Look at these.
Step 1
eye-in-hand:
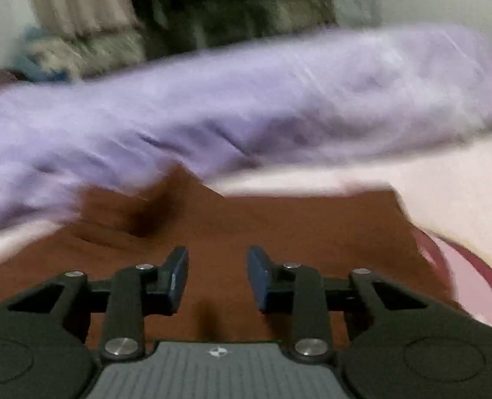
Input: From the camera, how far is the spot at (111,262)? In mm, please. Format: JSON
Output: {"answer_mm": 304}
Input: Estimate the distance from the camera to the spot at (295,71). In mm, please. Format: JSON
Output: {"answer_mm": 582}
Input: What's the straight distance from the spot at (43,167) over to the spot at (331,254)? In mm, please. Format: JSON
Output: {"answer_mm": 480}
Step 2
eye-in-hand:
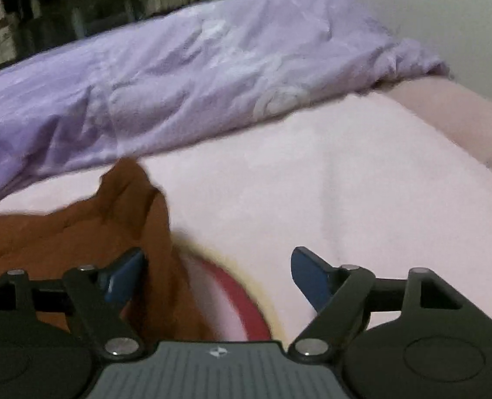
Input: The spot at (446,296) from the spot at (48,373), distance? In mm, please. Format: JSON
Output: {"answer_mm": 98}
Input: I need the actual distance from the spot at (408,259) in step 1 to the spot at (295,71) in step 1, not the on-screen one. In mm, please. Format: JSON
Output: {"answer_mm": 459}
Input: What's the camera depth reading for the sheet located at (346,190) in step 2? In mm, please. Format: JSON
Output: {"answer_mm": 265}
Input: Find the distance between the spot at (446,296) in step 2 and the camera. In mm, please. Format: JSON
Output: {"answer_mm": 77}
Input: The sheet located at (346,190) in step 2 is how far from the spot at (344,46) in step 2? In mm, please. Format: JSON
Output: {"answer_mm": 314}
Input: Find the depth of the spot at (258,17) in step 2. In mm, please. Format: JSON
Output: {"answer_mm": 546}
